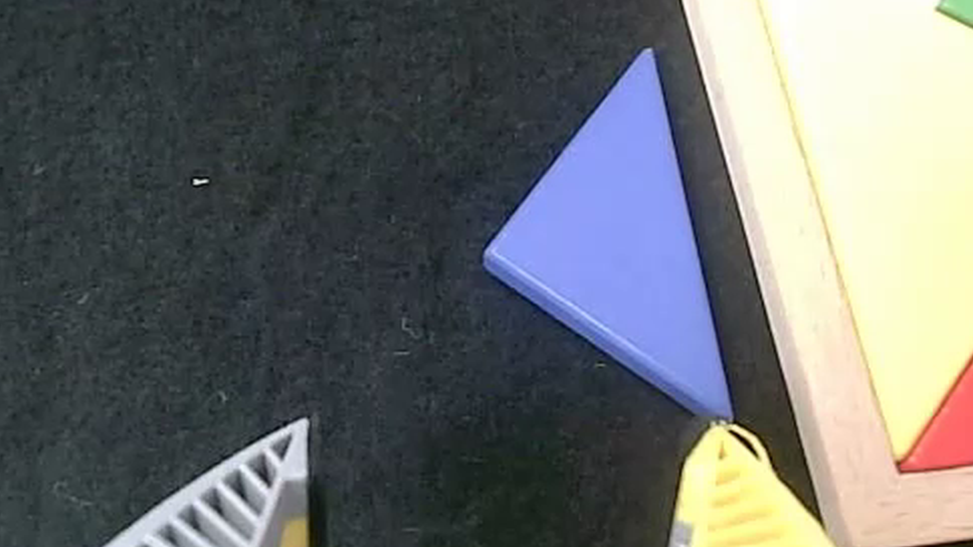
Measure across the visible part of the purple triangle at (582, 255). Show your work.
Physical size ≈ 3.3 cm
Edges: (493, 275), (692, 232)
Apparent size = √((692 − 493)² + (275 − 232)²) = 204 px
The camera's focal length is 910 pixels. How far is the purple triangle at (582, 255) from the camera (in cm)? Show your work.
Depth = focal length × physical size ÷ apparent size = 910 × 3.3 ÷ 204 = 14.7 cm
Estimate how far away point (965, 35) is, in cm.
15.2
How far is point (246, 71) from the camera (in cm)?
17.6
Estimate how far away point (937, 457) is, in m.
0.133
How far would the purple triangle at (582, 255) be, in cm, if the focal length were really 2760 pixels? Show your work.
Depth = focal length × physical size ÷ apparent size = 2760 × 3.3 ÷ 204 = 44.6 cm
